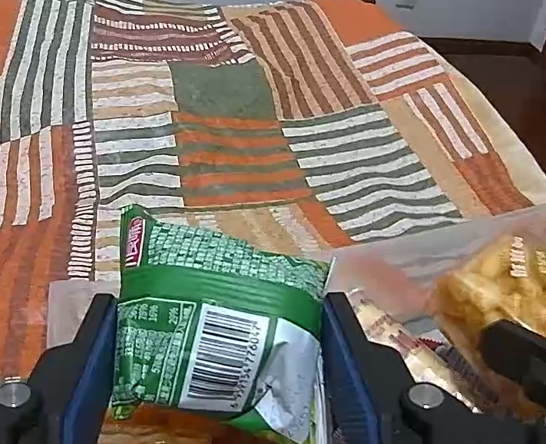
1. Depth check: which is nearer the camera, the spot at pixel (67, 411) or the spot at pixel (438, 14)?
The spot at pixel (67, 411).
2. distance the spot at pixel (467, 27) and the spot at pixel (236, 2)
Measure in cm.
105.2 cm.
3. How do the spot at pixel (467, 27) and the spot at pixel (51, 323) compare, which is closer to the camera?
The spot at pixel (51, 323).
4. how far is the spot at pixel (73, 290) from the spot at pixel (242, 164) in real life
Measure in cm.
28.2 cm.
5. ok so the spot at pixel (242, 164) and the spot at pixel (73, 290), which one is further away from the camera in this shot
The spot at pixel (242, 164).
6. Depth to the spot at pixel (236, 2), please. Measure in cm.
141.7 cm.
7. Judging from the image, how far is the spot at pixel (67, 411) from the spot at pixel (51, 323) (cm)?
9.9 cm.
